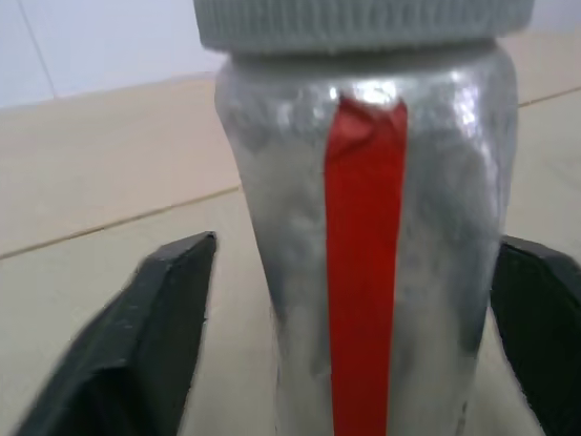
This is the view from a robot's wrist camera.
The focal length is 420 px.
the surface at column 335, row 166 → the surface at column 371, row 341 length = 2.7 cm
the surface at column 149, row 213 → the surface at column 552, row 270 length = 21.1 cm
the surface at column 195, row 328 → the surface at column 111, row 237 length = 15.5 cm
